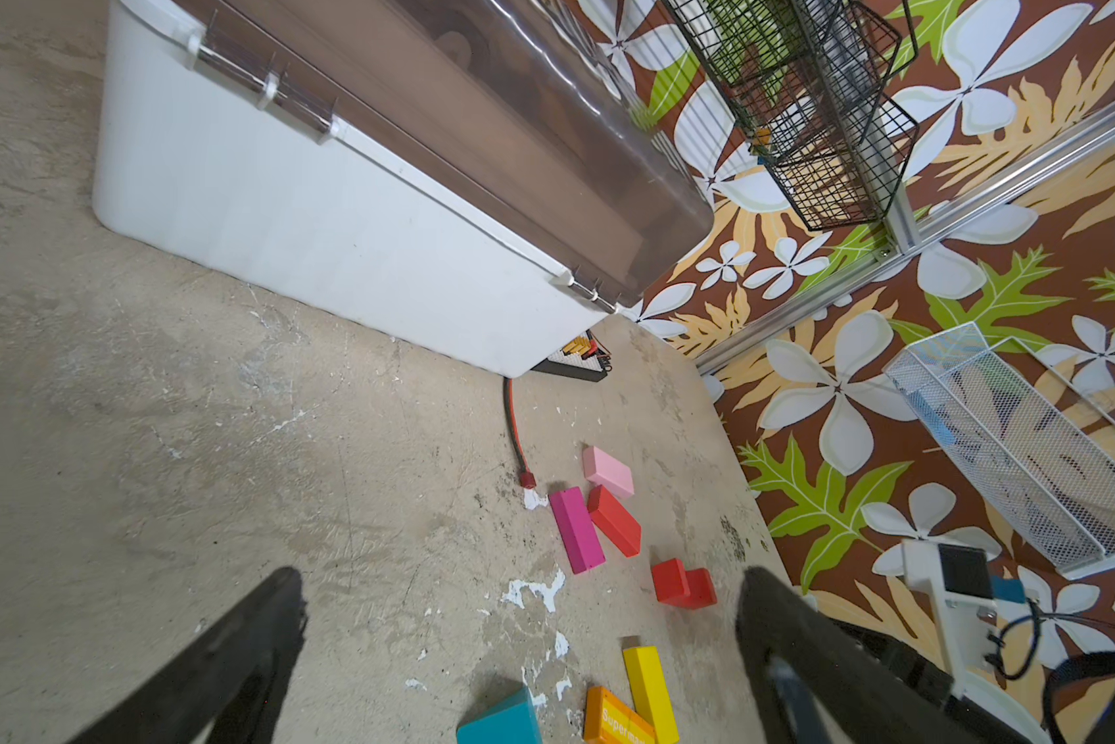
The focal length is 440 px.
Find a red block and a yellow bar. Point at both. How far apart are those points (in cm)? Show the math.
Red block: at (609, 515), depth ≈ 40.6 cm
Yellow bar: at (653, 704), depth ≈ 33.2 cm
Difference in the image plane ≈ 10.8 cm
Depth difference = 40.6 - 33.2 = 7.4 cm
Distance = sqrt(difference in the image plane^2 + depth difference^2) = sqrt(10.8^2 + 7.4^2) = 13.1 cm
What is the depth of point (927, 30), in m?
0.492
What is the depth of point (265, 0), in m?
0.171
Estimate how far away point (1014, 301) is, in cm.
63.9
